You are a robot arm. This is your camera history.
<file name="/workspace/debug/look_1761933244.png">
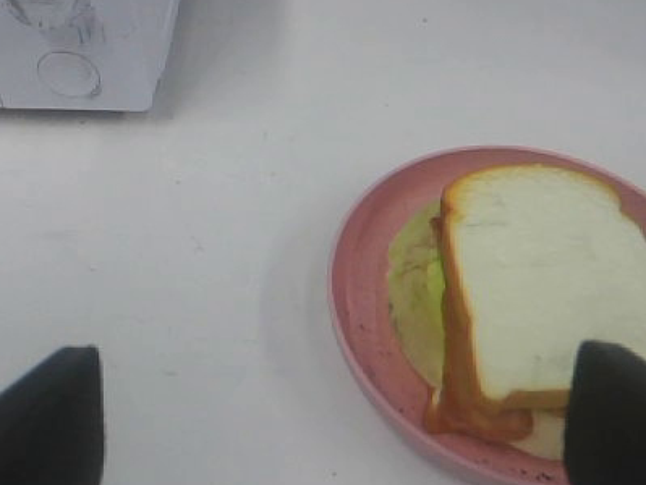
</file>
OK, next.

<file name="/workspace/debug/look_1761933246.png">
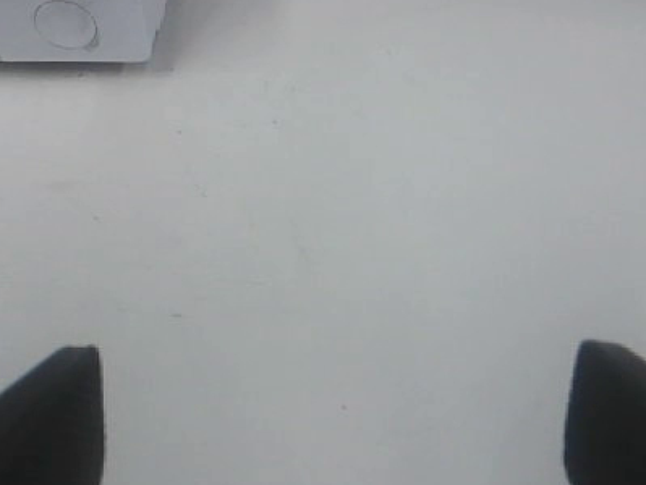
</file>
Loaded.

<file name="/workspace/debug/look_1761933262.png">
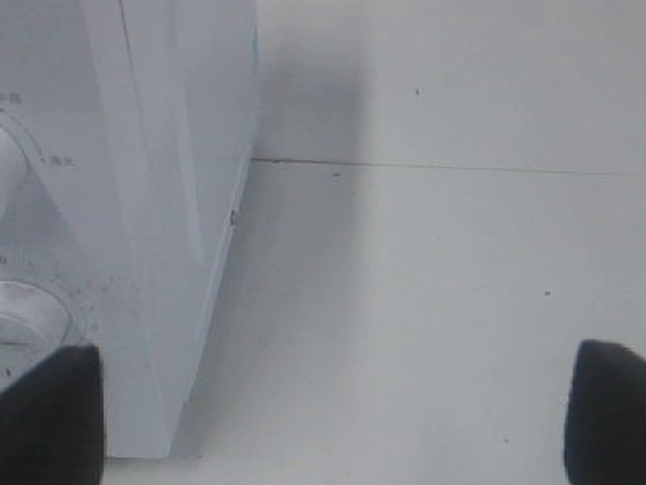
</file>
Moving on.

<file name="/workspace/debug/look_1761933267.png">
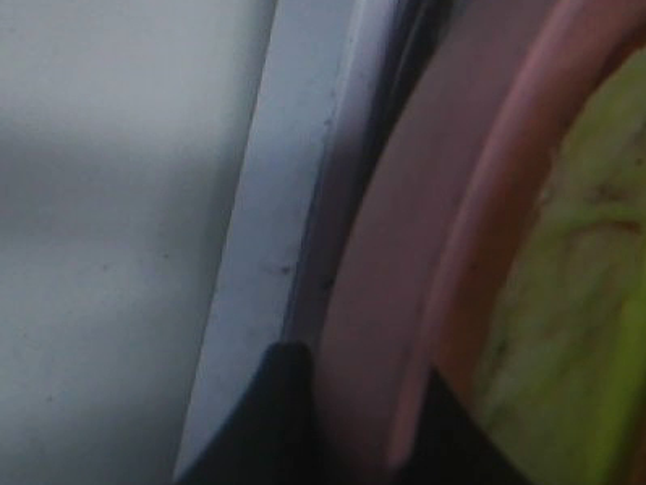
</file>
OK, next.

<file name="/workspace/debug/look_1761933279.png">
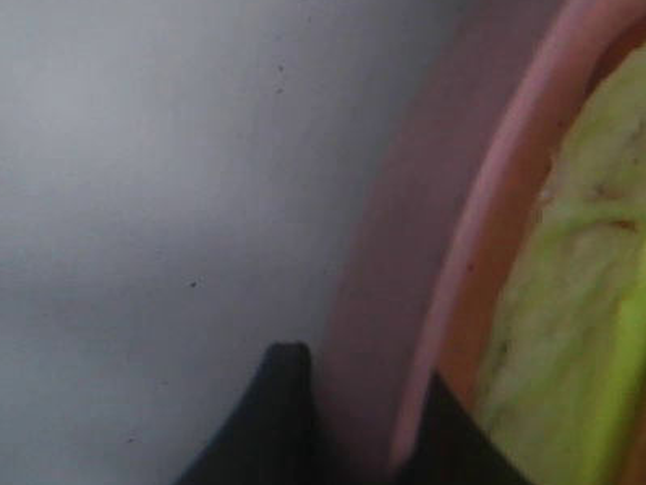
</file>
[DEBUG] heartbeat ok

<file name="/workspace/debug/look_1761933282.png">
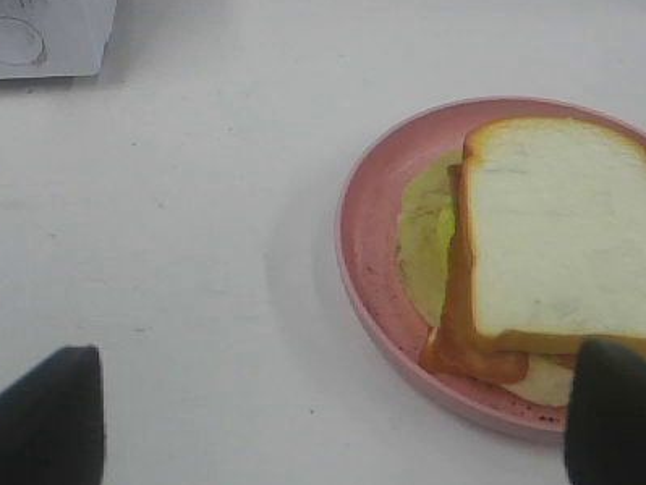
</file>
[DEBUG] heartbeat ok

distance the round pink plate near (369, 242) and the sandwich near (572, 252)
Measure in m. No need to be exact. 0.11 m
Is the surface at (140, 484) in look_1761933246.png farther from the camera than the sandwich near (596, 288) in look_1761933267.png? Yes
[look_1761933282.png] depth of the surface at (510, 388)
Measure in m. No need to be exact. 0.37 m
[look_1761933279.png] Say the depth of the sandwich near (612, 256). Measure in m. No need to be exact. 0.12 m
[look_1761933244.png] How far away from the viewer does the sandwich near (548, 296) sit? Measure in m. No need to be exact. 0.39 m
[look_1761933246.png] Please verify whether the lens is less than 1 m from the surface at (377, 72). Yes
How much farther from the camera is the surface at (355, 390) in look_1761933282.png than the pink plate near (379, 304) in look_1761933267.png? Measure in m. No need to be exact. 0.30 m
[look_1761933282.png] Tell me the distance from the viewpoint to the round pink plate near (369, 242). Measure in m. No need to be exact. 0.44 m
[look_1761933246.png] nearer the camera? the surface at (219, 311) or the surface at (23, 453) The surface at (23, 453)
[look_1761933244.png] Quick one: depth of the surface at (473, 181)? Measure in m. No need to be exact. 0.43 m
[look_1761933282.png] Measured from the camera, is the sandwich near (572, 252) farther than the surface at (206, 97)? No
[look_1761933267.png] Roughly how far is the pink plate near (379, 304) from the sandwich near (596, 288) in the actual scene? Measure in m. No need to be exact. 0.04 m
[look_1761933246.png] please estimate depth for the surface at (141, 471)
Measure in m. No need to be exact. 0.37 m
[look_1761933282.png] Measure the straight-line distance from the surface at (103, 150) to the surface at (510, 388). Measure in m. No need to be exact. 0.28 m
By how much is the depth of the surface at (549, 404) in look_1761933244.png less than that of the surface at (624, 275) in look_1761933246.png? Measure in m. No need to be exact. 0.07 m
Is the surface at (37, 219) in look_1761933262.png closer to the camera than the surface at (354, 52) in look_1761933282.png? Yes
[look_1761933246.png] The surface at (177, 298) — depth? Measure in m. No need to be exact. 0.42 m
